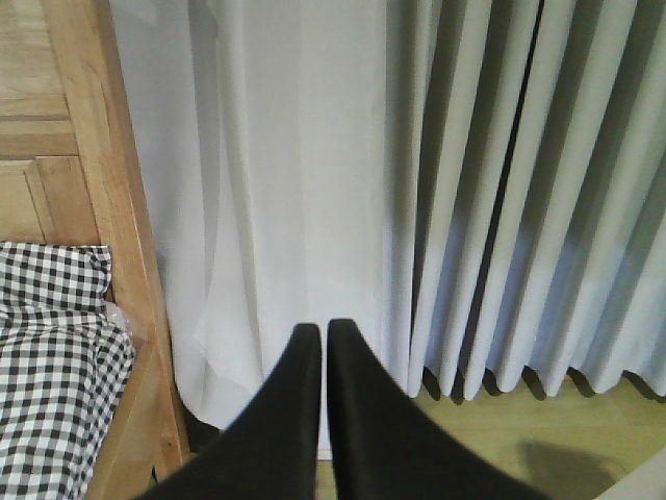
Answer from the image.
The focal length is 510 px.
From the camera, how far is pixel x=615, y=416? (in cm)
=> Close to 128.6 cm.
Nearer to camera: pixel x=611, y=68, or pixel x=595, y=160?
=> That's pixel x=611, y=68.
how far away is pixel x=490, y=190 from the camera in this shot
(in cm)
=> The camera is 101.7 cm from pixel x=490, y=190.
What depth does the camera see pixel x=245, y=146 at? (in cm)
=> Pixel x=245, y=146 sits about 79.7 cm away.
